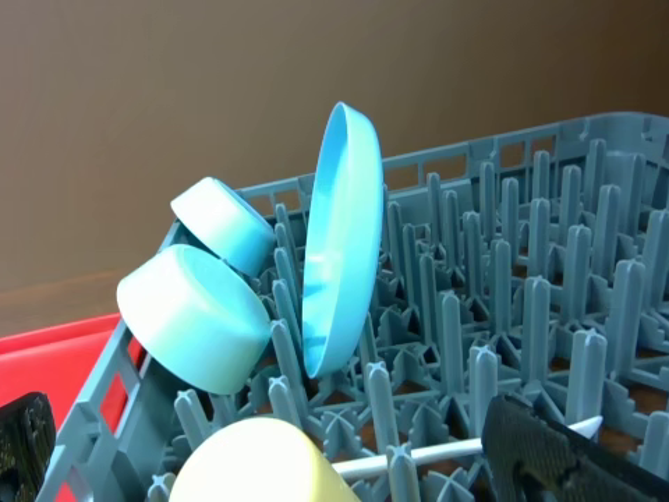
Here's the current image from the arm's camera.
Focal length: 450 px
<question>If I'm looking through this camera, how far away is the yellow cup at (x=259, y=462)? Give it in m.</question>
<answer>0.161 m</answer>
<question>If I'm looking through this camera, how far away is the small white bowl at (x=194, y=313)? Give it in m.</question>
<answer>0.284 m</answer>
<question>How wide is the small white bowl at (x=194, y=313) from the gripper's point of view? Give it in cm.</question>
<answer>10.3 cm</answer>
